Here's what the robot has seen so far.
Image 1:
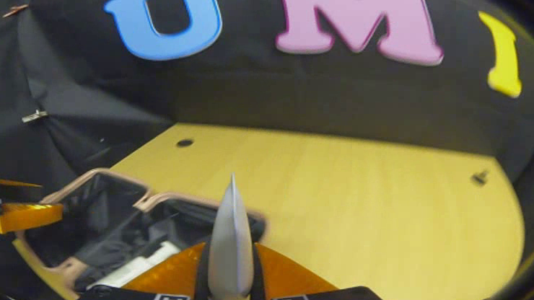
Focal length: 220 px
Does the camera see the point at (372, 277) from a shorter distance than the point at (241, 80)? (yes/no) Yes
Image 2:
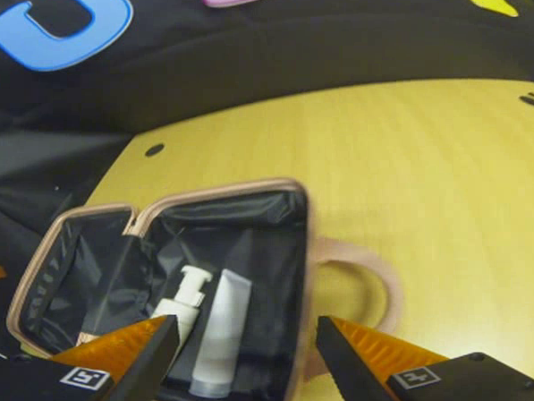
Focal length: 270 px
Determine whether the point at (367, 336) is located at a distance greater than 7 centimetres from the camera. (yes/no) Yes
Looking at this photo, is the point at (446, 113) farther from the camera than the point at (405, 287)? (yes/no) Yes
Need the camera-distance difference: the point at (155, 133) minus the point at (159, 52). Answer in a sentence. The point at (155, 133) is farther from the camera than the point at (159, 52) by 20.3 centimetres.
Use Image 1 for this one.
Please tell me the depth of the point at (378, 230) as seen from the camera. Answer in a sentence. Judging by eye, the point at (378, 230) is 34.7 centimetres from the camera.
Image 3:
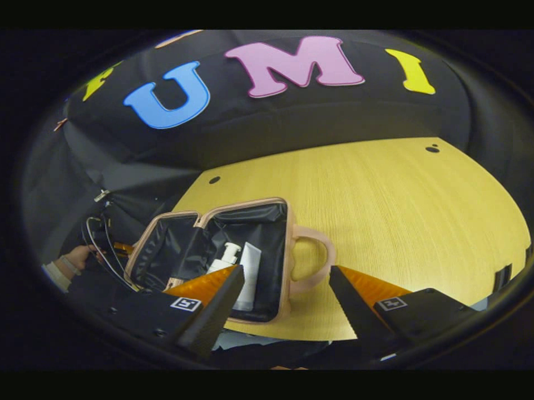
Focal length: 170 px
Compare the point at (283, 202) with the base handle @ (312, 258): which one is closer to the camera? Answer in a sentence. The nearer to the camera, of the point at (283, 202) and the base handle @ (312, 258), is the base handle @ (312, 258).
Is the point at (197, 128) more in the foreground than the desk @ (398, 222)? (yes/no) No
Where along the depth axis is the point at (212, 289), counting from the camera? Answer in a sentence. The depth of the point at (212, 289) is 9.6 centimetres.
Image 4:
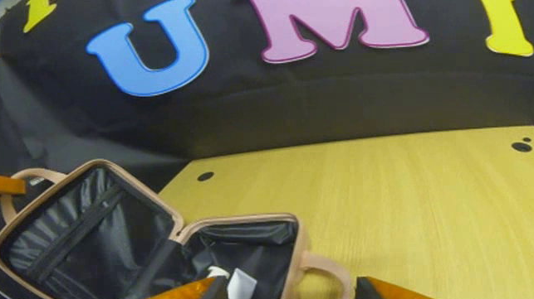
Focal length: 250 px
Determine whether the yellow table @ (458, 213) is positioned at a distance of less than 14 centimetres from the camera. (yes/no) No
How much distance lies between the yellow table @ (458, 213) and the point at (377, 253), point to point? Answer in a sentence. Measured in 3D, the distance from the yellow table @ (458, 213) to the point at (377, 253) is 17.6 centimetres.
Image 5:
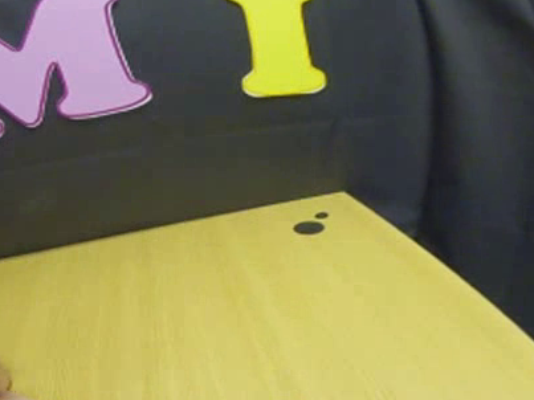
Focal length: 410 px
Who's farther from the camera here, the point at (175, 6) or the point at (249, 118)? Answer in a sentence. Of the two, the point at (175, 6) and the point at (249, 118), the farther is the point at (249, 118).
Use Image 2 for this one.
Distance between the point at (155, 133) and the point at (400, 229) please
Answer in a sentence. A straight line from the point at (155, 133) to the point at (400, 229) would be 62.3 centimetres long.
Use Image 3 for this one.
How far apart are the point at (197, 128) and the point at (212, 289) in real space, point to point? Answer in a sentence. Measured in 3D, the distance from the point at (197, 128) to the point at (212, 289) is 65.7 centimetres.
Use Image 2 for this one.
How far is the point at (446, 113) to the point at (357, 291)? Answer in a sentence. In the real scene, the point at (446, 113) and the point at (357, 291) are separated by 42.3 centimetres, point to point.
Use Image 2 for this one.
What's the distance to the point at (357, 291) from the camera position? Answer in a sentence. The point at (357, 291) appears at a camera distance of 24.4 centimetres.
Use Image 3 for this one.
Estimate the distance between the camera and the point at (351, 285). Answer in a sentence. Looking through the camera, the point at (351, 285) is about 9.4 centimetres away.
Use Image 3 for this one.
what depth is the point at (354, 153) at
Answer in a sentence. The distance from the camera to the point at (354, 153) is 50.3 centimetres.
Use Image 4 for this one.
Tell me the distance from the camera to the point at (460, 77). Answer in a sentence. The estimated depth of the point at (460, 77) from the camera is 46.0 centimetres.
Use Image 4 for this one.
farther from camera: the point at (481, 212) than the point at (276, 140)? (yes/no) No
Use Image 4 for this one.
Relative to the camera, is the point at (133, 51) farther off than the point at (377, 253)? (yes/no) Yes
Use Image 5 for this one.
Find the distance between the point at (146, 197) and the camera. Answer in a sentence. The range from the camera to the point at (146, 197) is 74.0 centimetres.
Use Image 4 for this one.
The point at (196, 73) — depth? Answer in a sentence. The camera is separated from the point at (196, 73) by 60.4 centimetres.
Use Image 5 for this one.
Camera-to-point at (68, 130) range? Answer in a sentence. Along the camera's viewing axis, the point at (68, 130) is 61.2 centimetres out.
